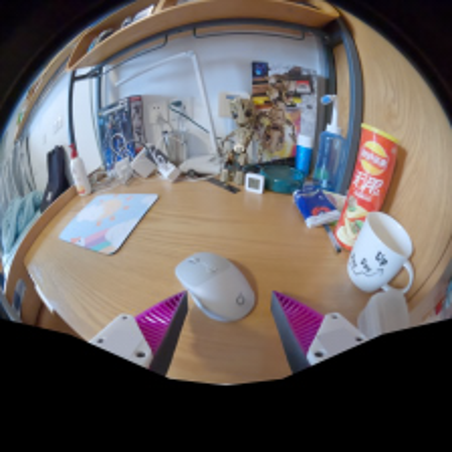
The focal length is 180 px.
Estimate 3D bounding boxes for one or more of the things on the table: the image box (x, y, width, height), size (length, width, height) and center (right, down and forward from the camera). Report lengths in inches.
- white computer mouse: [176, 252, 78, 71]; [3.6, 2.5, 1.4]; [-0.5, 2.8, 7.8] in

